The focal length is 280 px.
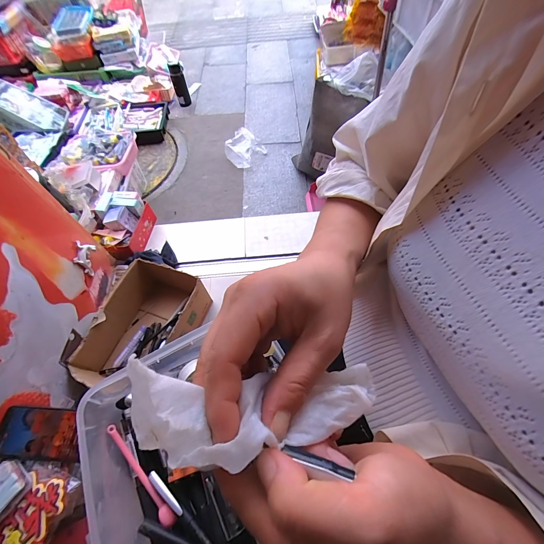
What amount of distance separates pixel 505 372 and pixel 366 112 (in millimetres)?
261

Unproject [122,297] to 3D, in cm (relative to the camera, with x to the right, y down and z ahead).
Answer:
(-39.6, 6.7, 75.4)

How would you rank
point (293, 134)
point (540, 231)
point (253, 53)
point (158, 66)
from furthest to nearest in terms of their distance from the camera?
point (253, 53) > point (158, 66) > point (293, 134) > point (540, 231)

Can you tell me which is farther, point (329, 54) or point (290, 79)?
point (290, 79)

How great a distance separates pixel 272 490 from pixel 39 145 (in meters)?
1.42

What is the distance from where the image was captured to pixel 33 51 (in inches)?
61.96

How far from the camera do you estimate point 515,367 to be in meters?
0.14

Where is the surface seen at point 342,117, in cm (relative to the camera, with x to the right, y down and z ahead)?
(26.0, -57.0, 104.8)

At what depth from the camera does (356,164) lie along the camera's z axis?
309 mm

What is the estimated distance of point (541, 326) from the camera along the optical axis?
13.9 cm

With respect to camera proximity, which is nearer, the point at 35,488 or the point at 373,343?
the point at 373,343

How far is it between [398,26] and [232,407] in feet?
4.68

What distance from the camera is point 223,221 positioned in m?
0.98

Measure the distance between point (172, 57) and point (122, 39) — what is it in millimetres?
267

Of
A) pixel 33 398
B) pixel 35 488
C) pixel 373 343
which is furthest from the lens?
pixel 33 398

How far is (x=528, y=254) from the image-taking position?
147 millimetres

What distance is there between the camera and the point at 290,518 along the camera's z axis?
0.371 ft

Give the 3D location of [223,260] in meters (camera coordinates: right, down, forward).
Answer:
(-0.153, -0.037, 0.906)

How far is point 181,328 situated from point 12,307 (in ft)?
1.05

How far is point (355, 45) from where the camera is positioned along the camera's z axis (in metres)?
1.45

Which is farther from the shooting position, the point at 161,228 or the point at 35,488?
the point at 161,228

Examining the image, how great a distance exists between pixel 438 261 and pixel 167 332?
0.75 m

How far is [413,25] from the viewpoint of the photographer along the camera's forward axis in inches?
39.64
